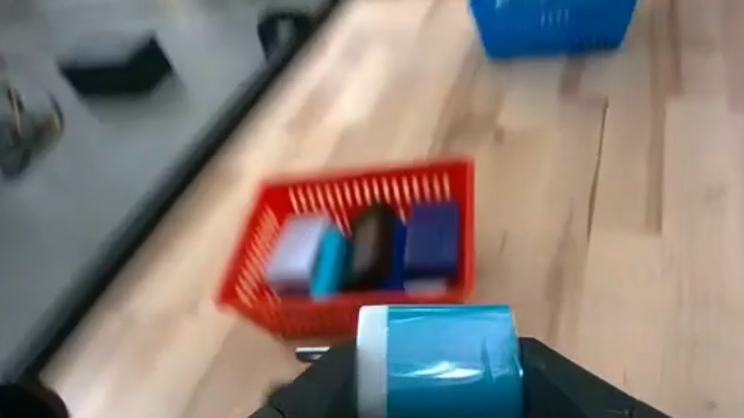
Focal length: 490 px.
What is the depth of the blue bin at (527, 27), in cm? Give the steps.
True size ≈ 13.2 cm
Edges: (478, 29), (626, 29)
Size in the image = 626 - 478 = 148 px
Depth = focal length * true size / size in the image = 490 * 13.2 / 148 = 43.7 cm
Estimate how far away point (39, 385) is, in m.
0.228
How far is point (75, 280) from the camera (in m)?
0.392
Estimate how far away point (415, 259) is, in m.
0.297
